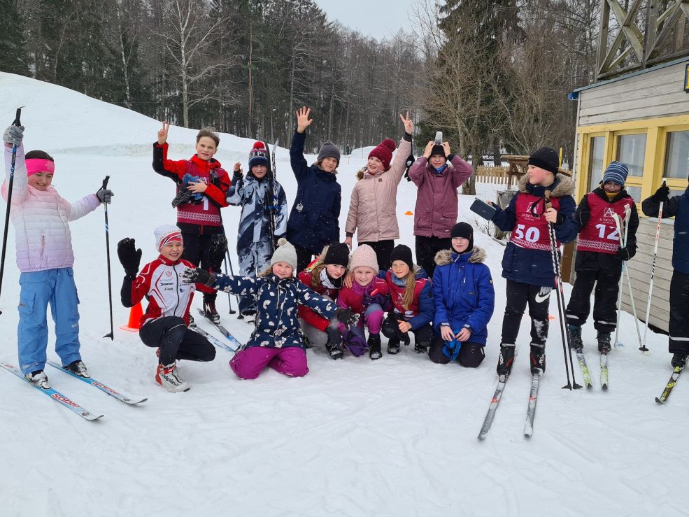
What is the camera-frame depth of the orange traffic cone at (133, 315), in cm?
488.7
